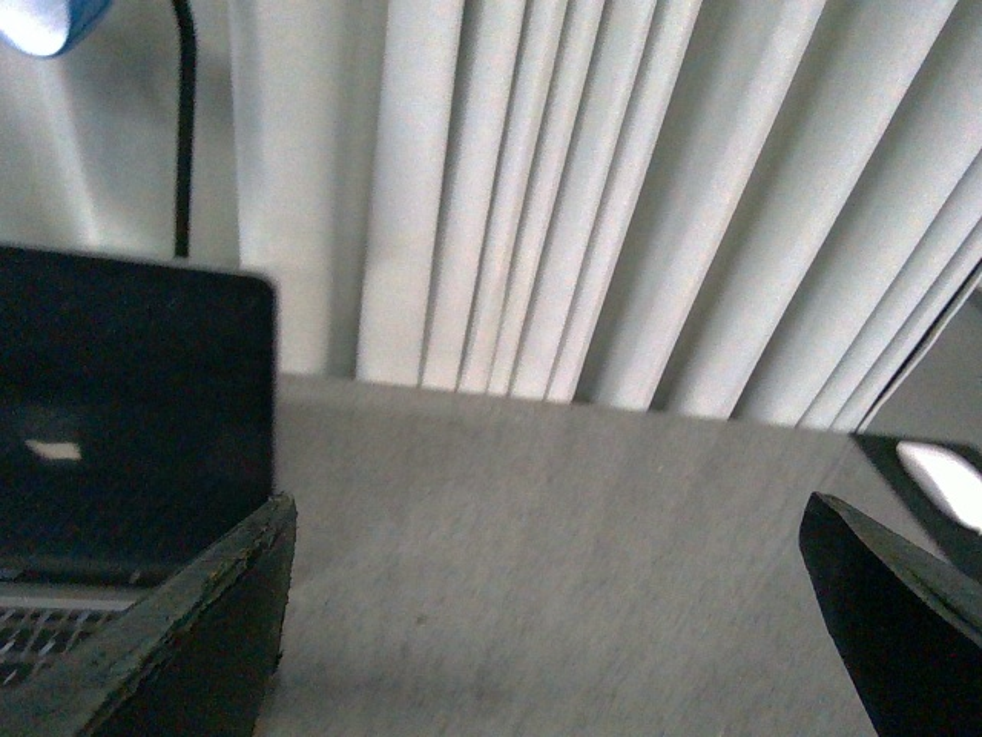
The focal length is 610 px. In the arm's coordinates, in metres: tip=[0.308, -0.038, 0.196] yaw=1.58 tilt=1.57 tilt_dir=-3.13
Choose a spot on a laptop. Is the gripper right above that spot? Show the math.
Laptop: pixel (169, 372)
Spot straight below the gripper: below the picture
Gap right in the picture ≈ -0.152 m
Gap up in the picture ≈ 0.181 m
Picture right, in the arm's axes = (cos(yaw), sin(yaw)) = (cos(1.58), sin(1.58)) = (-0.009, 1.000)
Picture up, in the arm's axes = (-sin(yaw), cos(yaw)) = (-1.000, -0.009)
Move = gap right × picture right + gap up × picture up = -0.152 × (-0.009, 1.000) + 0.181 × (-1.000, -0.009) = (-0.180, -0.154) m
Goal = tip + move = (0.308, -0.038) + (-0.180, -0.154) = (0.128, -0.192) m
Length of the move = √((-0.180)² + (-0.154)²) = 0.237 m
Lined up (within 0.02 m)? 0.237 ≥ 0.02, so no
